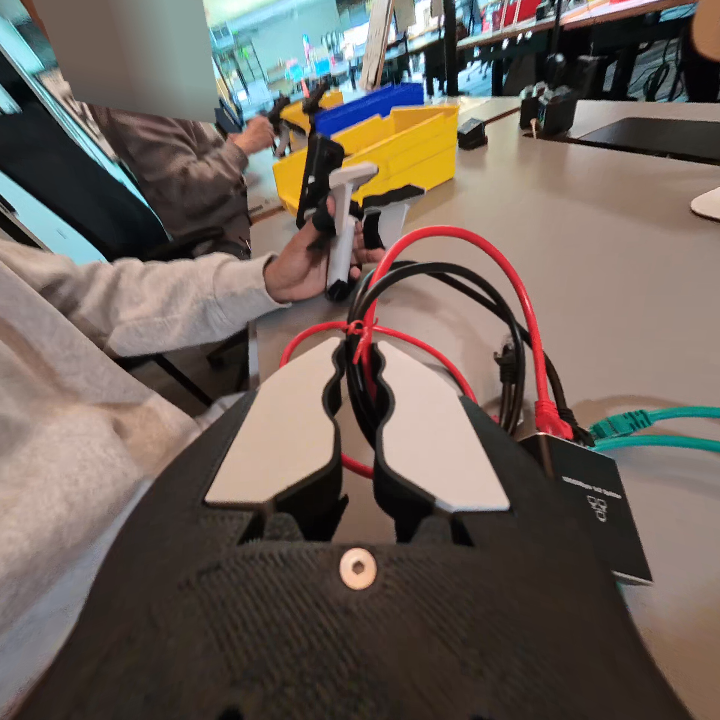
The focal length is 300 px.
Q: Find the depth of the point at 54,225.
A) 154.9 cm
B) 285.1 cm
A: B
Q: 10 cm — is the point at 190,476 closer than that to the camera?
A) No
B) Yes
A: B
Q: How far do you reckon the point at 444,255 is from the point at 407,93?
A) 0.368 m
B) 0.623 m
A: B
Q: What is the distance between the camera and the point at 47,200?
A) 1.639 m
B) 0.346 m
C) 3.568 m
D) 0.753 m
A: D
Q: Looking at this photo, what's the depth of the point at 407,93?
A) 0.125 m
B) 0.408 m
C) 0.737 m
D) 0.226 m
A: C
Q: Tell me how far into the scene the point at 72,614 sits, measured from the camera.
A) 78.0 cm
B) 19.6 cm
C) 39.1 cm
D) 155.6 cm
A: B
